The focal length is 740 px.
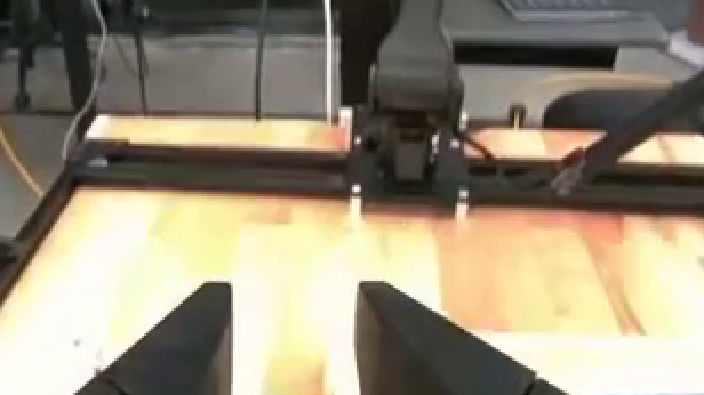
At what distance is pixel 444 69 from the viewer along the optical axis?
0.73 metres

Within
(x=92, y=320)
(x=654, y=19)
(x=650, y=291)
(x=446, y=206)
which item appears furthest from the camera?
(x=654, y=19)

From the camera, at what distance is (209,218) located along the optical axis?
0.77 m

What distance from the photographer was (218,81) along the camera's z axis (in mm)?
3057

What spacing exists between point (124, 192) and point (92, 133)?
140 millimetres

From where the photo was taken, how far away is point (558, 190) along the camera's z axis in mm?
796

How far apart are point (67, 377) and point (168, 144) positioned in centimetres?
37.3

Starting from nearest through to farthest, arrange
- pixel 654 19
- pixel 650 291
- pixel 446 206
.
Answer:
pixel 650 291, pixel 446 206, pixel 654 19

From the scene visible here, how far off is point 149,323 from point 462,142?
0.41 meters

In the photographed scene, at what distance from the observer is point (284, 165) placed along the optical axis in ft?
2.76

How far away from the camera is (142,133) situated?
897 millimetres

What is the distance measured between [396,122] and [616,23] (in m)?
0.47

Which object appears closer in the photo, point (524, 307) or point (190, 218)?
point (524, 307)

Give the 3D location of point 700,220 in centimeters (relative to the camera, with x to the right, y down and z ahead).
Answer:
(33.9, 2.2, 80.0)

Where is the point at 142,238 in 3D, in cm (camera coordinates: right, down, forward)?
(-21.2, 4.2, 72.7)

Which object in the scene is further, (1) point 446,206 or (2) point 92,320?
(1) point 446,206

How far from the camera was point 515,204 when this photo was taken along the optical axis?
79.9 centimetres

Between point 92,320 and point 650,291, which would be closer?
point 92,320

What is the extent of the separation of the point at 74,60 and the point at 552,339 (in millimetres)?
2064

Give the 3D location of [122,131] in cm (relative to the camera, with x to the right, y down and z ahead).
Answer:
(-29.1, -8.4, 90.3)

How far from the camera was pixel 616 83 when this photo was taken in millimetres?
1123

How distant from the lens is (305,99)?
2.86 meters

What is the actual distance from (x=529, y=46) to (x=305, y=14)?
31.3 cm
